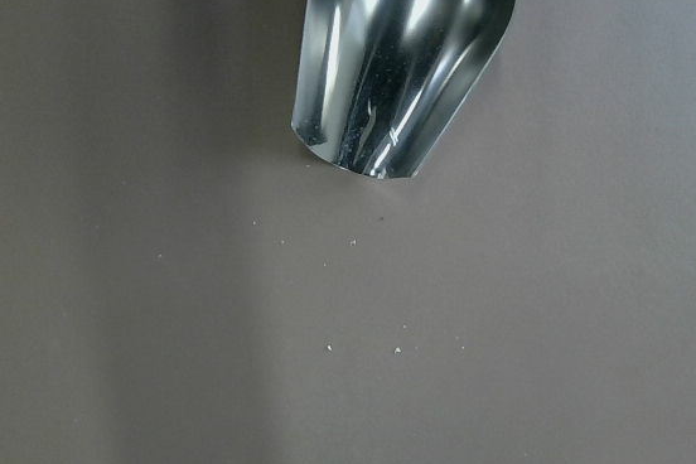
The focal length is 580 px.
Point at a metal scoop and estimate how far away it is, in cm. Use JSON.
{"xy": [404, 33], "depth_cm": 29.3}
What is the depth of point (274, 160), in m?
0.317
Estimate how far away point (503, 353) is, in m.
0.340
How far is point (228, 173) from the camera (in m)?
0.316
